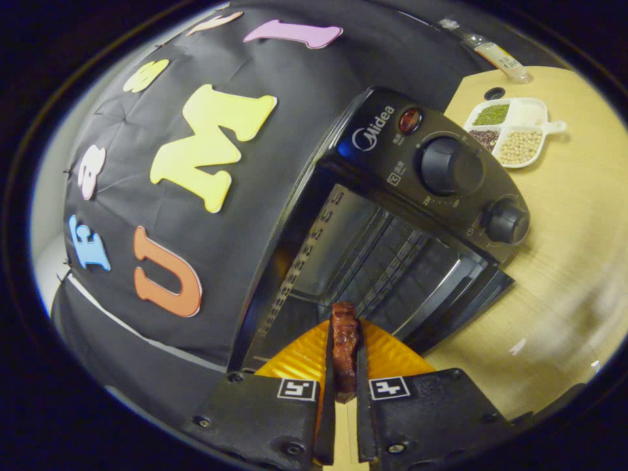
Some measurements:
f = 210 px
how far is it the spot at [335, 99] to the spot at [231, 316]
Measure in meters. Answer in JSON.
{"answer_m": 0.780}
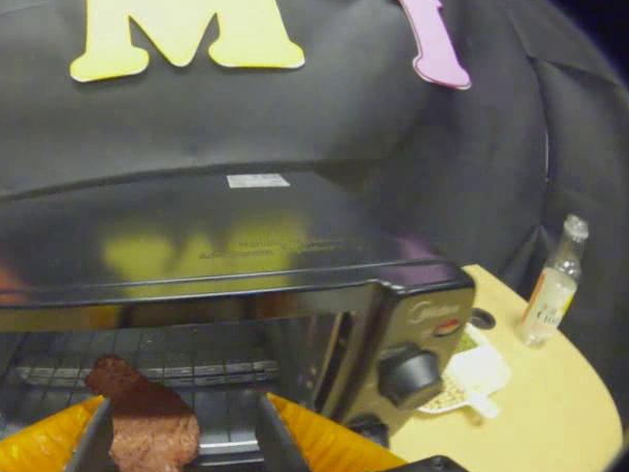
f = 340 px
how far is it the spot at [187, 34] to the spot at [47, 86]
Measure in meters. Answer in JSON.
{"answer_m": 0.237}
